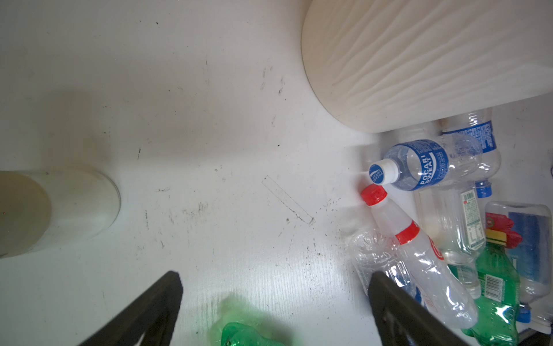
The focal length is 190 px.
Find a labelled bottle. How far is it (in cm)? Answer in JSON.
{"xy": [423, 162], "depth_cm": 23.9}
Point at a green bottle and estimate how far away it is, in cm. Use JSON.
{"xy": [494, 330], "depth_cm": 27.9}
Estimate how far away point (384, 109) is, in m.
0.211
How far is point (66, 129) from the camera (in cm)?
19.4
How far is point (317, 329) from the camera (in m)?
0.253
